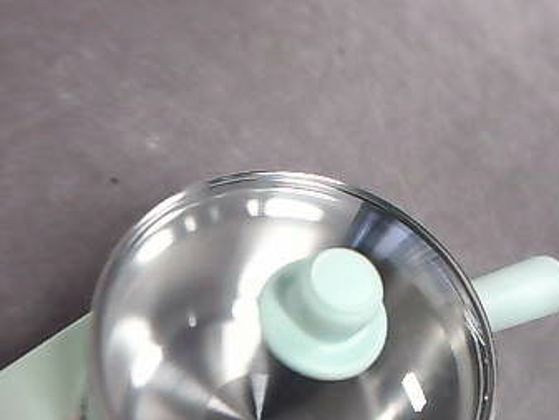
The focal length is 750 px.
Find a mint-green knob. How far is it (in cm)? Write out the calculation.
Position in the image: (324, 312)
Edge pixels: (314, 256), (335, 380)
Span in the image = sqrt((335 - 314)**2 + (380 - 256)**2) = 126 px
True span ~ 4.5 cm
Depth = focal length * true span / span in the image = 750 * 4.5 / 126 = 26.8 cm
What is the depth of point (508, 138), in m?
0.62
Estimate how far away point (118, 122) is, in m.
0.49
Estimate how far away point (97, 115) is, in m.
0.49
